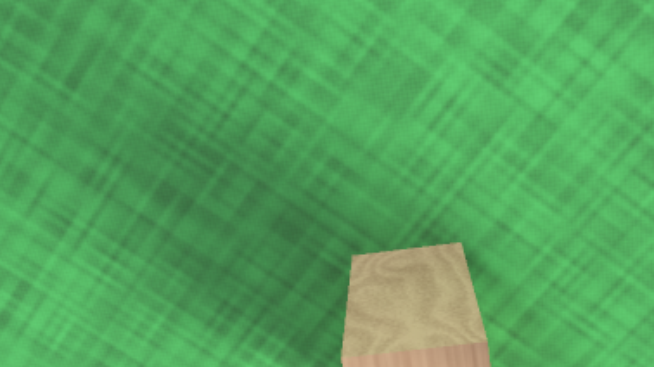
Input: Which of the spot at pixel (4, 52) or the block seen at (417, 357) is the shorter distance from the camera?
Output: the block seen at (417, 357)
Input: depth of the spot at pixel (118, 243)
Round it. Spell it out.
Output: six inches
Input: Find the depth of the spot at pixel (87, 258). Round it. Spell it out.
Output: six inches
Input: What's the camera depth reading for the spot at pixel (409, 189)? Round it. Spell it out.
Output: six inches
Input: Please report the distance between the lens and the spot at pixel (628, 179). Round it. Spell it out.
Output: five inches
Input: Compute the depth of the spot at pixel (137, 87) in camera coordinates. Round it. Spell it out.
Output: five inches
